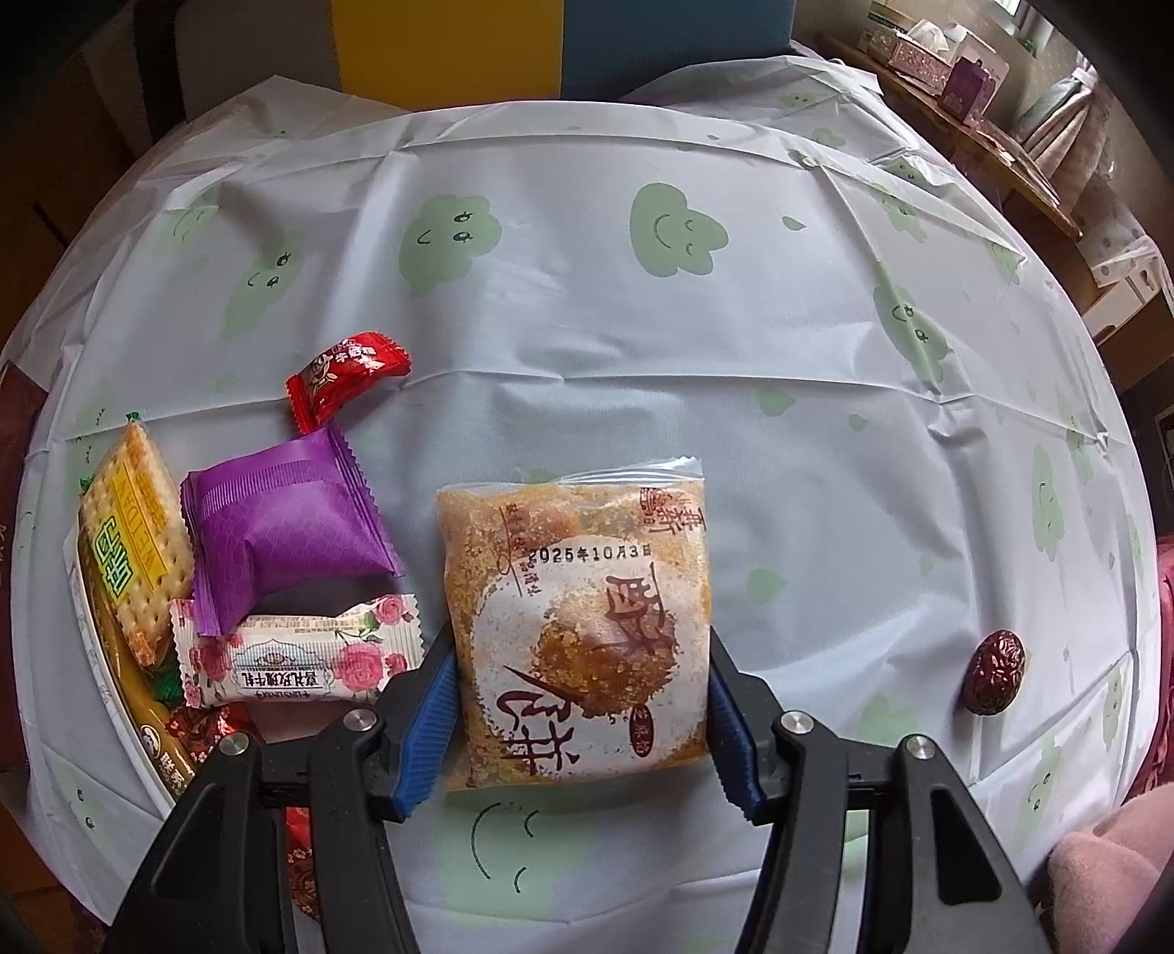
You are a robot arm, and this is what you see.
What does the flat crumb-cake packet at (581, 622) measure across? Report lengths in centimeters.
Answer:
approximately 5.7 cm
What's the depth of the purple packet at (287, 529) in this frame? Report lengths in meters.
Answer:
approximately 0.098 m
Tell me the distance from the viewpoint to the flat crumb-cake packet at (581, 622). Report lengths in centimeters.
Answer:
approximately 9.5 cm
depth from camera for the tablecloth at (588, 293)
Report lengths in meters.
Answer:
approximately 0.153 m
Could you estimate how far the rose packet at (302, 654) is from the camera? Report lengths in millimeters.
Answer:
approximately 98 mm
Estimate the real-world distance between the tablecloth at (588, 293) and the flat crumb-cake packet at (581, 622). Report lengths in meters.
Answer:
approximately 0.119 m
